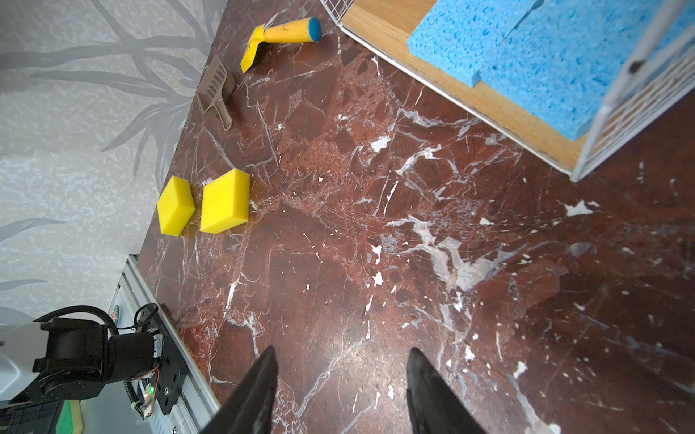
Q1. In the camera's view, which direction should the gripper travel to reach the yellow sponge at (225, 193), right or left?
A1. left

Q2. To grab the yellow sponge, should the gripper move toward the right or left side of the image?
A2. left

